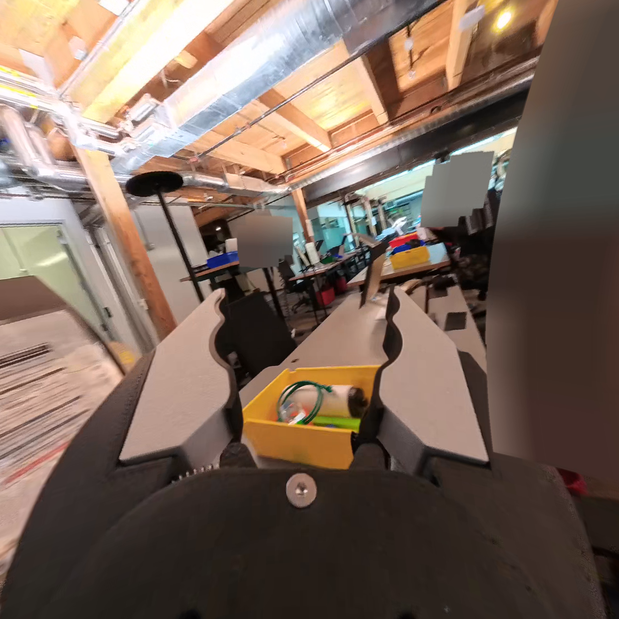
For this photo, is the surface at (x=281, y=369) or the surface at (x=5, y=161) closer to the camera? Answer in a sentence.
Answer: The surface at (x=281, y=369) is closer to the camera.
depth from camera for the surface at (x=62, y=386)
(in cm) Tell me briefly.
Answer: Roughly 43 centimetres from the viewpoint.
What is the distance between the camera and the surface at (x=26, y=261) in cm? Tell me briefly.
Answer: Somewhere near 391 centimetres.
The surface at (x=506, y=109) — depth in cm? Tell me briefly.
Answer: Close to 486 centimetres.
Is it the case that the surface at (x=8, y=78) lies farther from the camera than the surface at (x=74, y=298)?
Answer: no
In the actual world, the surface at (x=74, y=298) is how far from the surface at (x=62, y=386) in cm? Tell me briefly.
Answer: Looks like 442 centimetres.
